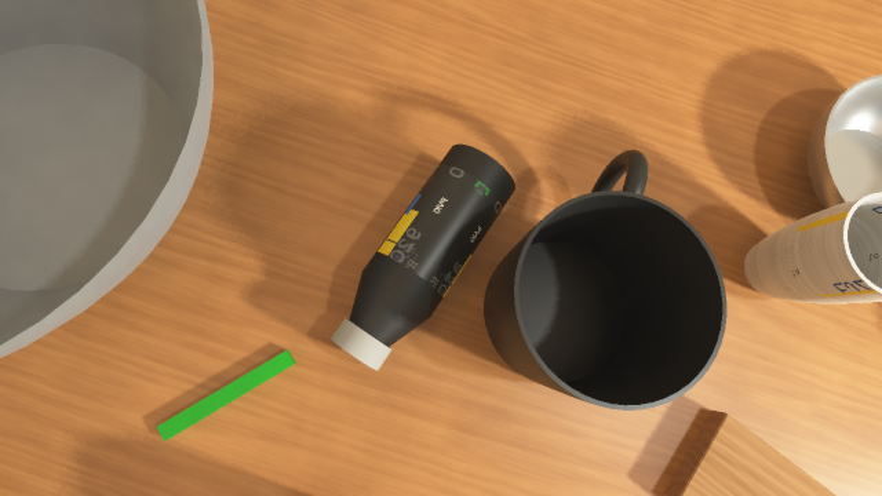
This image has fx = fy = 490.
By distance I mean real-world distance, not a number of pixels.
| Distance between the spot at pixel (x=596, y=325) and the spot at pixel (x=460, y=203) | 114 millimetres |
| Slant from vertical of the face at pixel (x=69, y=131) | 90° |
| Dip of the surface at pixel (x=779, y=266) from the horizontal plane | 84° |
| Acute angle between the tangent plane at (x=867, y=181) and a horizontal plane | 0° |
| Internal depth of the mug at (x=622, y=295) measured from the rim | 87 millimetres |
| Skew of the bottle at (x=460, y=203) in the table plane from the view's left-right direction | 56° |
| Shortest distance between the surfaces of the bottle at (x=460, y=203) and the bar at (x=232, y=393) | 28 millimetres |
